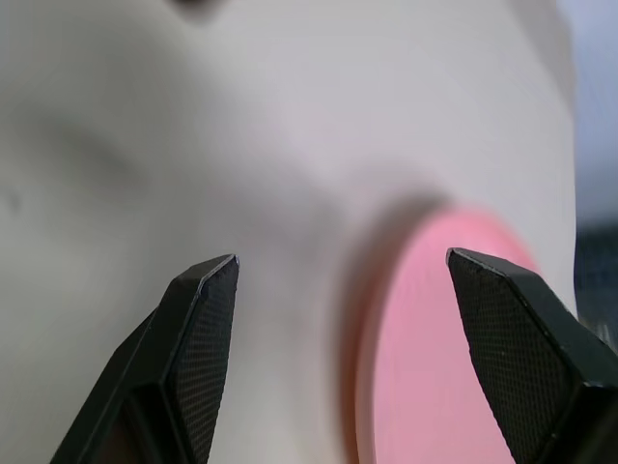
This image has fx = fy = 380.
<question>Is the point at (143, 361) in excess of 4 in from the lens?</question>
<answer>Nope</answer>
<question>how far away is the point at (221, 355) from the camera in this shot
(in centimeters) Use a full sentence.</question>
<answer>Measured from the camera, the point at (221, 355) is 8.3 cm away.</answer>
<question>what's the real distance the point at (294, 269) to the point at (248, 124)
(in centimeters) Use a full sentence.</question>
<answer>As the crow flies, the point at (294, 269) to the point at (248, 124) is 6.4 cm.</answer>
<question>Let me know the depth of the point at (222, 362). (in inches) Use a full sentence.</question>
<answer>The estimated depth of the point at (222, 362) from the camera is 3.3 in.</answer>
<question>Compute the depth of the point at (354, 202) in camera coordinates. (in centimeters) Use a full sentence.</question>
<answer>The distance from the camera to the point at (354, 202) is 19.5 cm.</answer>
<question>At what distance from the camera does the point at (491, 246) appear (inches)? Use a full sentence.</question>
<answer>From the lens, the point at (491, 246) is about 9.8 in away.</answer>
